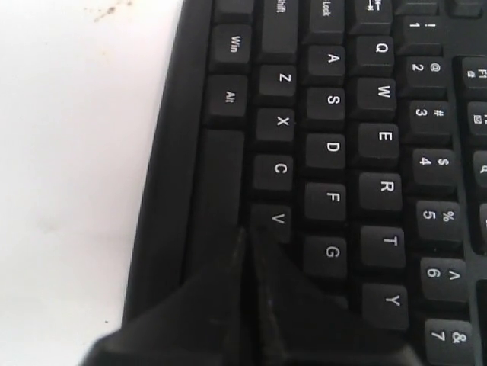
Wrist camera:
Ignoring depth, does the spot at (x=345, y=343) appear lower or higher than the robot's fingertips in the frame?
The spot at (x=345, y=343) is lower in the frame.
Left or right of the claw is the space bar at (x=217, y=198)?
Left for the space bar at (x=217, y=198).
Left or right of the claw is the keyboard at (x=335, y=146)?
Right for the keyboard at (x=335, y=146).
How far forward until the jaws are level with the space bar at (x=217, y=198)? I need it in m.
About 0.024 meters, forward only.
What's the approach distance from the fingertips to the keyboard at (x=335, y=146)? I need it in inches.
About 1.3 inches, forward only.
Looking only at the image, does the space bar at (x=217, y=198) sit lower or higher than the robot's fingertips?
In the image, the space bar at (x=217, y=198) appears higher than the robot's fingertips.
